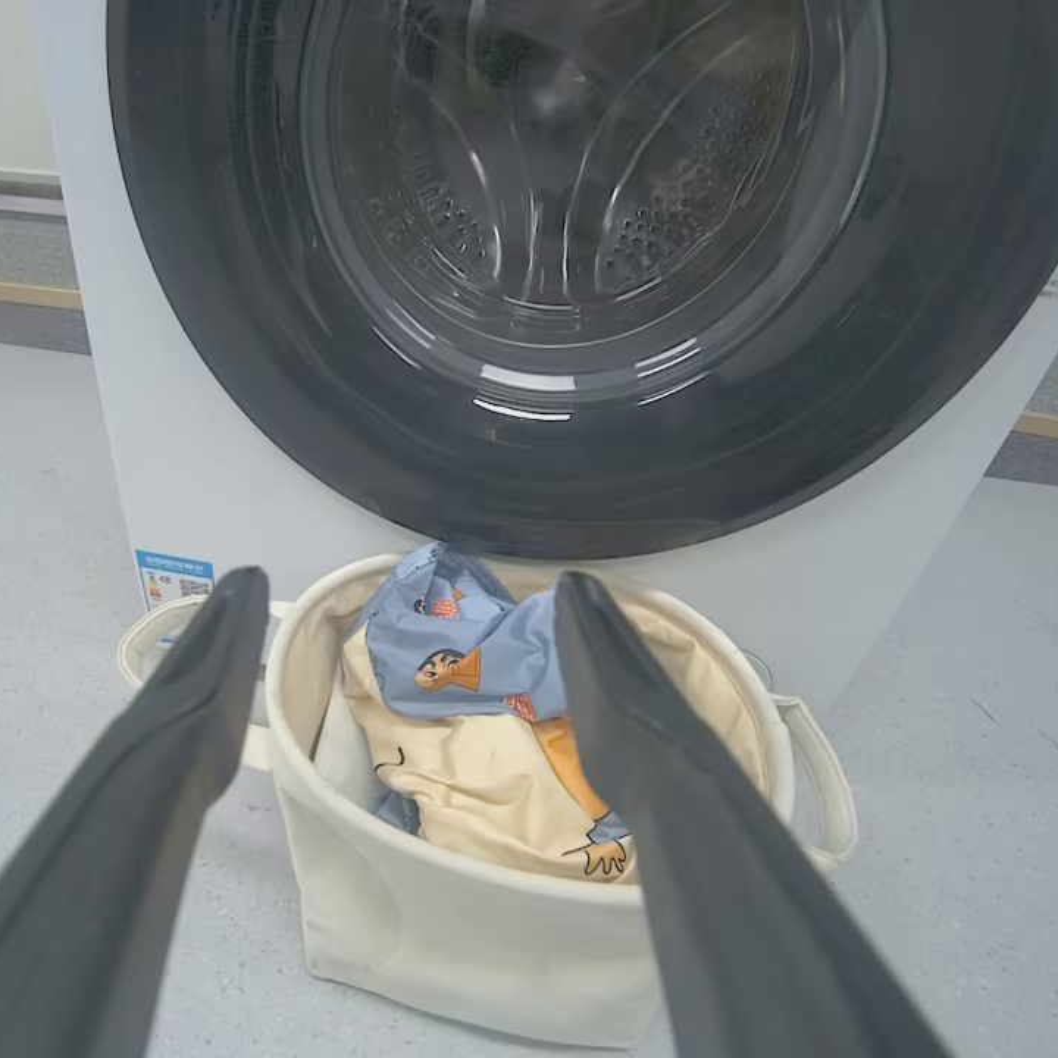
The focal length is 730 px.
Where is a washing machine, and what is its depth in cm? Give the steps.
Location: (585, 281)
Edges: (93, 351), (1055, 351)
Apparent span = 1055 − 93 = 962 px
True span ≈ 60.4 cm
Distance = focal length × true span ÷ apparent span = 730 × 60.4 ÷ 962 = 45.8 cm
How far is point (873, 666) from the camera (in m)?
0.778
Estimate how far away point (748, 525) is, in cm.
46.4
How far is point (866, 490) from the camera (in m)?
0.479
